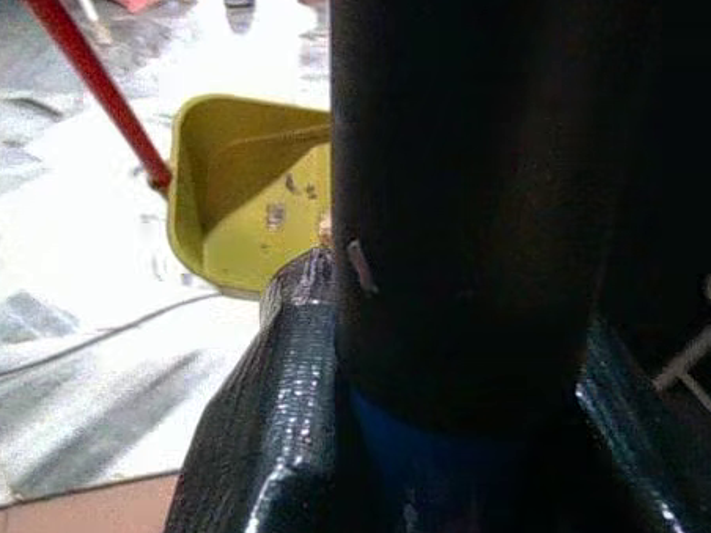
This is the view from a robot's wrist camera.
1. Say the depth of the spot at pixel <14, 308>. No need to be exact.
About 116 centimeters.
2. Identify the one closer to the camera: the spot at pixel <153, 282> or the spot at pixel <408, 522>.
The spot at pixel <408, 522>.
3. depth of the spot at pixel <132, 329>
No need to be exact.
About 113 centimeters.
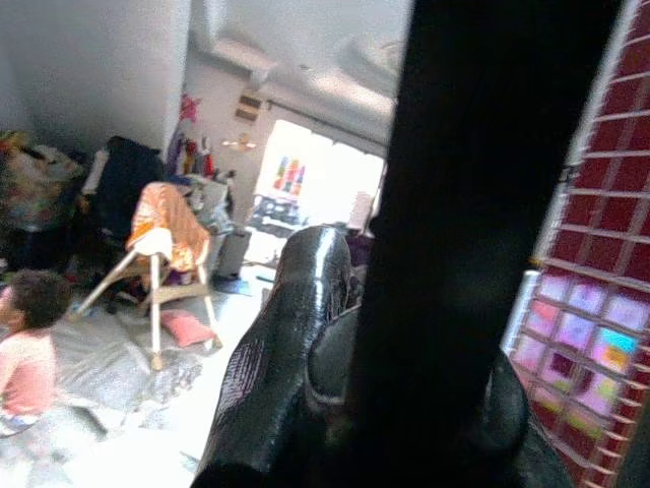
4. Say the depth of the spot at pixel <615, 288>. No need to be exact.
About 47 centimeters.
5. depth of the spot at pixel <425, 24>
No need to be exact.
About 5 centimeters.
